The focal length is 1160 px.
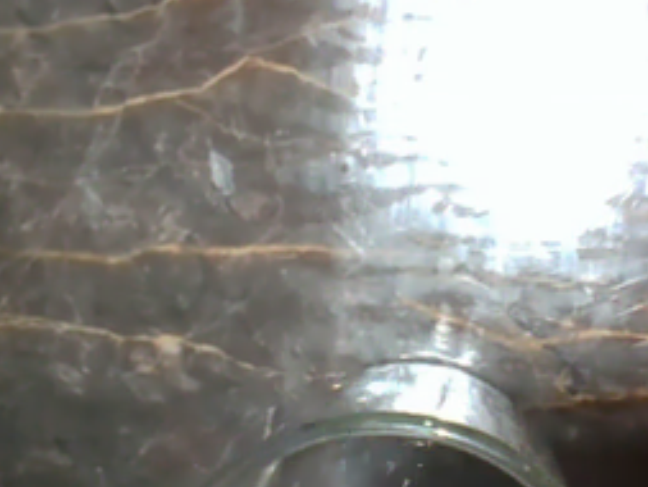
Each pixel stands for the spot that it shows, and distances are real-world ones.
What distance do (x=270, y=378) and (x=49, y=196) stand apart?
7.4cm

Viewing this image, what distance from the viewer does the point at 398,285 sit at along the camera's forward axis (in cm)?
29.6

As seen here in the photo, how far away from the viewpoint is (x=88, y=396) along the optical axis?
0.307 m

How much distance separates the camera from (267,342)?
301mm

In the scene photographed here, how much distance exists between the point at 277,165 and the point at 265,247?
0.070ft

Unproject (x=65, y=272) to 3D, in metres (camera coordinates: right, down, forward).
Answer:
(-0.067, 0.008, 0.307)

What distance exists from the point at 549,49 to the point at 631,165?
0.036 metres

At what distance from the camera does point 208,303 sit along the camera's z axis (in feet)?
0.992

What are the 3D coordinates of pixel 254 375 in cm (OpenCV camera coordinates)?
(-1.8, 3.4, 30.1)

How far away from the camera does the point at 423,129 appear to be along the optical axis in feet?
0.970

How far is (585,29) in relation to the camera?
0.291m

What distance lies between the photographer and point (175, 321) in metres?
0.304

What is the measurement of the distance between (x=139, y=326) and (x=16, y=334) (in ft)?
0.107

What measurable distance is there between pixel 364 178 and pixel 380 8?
1.68 inches

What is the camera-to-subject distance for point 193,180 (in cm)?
30.3

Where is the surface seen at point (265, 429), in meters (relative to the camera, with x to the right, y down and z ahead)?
(-0.015, 0.048, 0.300)

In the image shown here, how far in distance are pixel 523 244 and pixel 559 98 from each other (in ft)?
0.124

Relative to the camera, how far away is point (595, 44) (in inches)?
11.43
